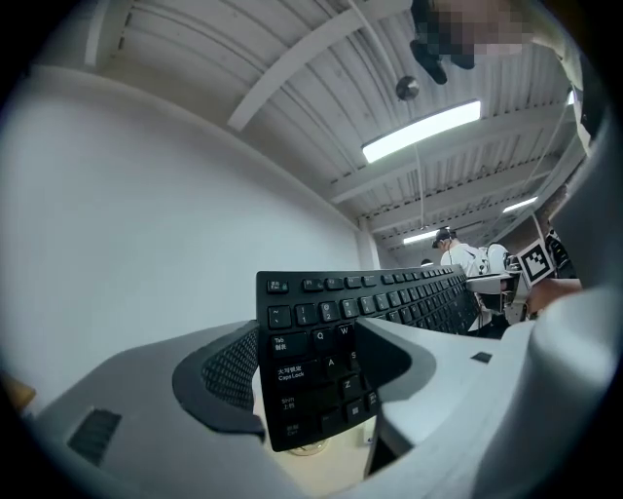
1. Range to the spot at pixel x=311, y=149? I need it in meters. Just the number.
1.669
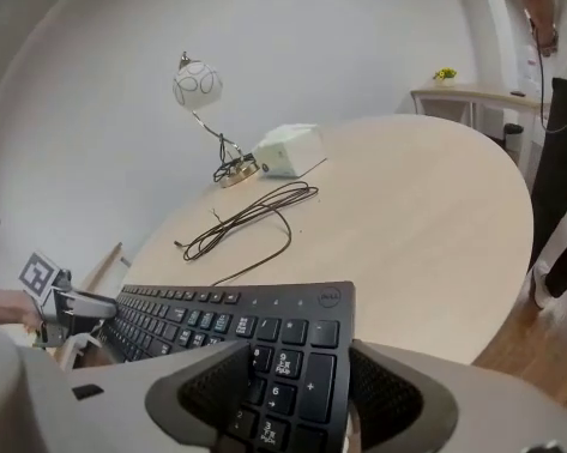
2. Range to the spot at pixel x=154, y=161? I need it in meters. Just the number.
1.110
